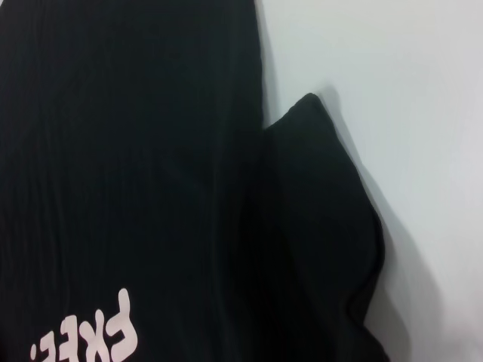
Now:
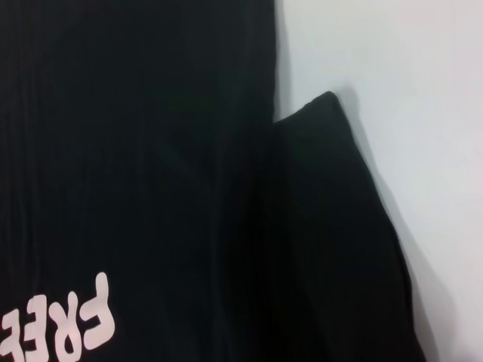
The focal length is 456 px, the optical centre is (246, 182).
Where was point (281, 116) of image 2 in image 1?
[270, 122]
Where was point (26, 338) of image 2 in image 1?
[61, 358]
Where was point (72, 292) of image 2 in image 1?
[98, 310]
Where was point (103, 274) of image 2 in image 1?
[124, 290]
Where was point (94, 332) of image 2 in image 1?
[120, 347]
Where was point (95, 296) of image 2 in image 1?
[118, 311]
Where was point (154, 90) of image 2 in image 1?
[157, 111]
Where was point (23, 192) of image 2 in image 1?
[50, 220]
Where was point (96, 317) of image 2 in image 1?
[120, 331]
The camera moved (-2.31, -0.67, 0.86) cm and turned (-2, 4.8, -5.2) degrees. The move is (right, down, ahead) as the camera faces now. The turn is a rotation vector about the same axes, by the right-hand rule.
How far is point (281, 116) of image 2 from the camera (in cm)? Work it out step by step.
Same point in image 1: (270, 122)
Lens distortion: small
Without the rotation = (270, 122) rotated by (2, -4.8, 5.2) degrees = (238, 107)
Parallax in x = 238 - 281 = -43 px
Pixels from centre = 238 - 246 = -8 px
Depth = (focal length · move right - pixels from centre · move ahead) / parallax = (456 · (-2.31) - (-8) · 0.86) / (-43) = (-1053.36 - (-6.88)) / (-43) = -1046.48 / (-43) = 24.3 cm
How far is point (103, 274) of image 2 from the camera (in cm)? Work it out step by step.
Same point in image 1: (124, 290)
Lens distortion: small
Without the rotation = (124, 290) rotated by (2, -4.8, 5.2) degrees = (74, 263)
Parallax in x = 74 - 103 = -29 px
Pixels from centre = 74 - 246 = -172 px
Depth = (focal length · move right - pixels from centre · move ahead) / parallax = (456 · (-2.31) - (-172) · 0.86) / (-29) = (-1053.36 - (-147.92)) / (-29) = -905.44 / (-29) = 31.2 cm
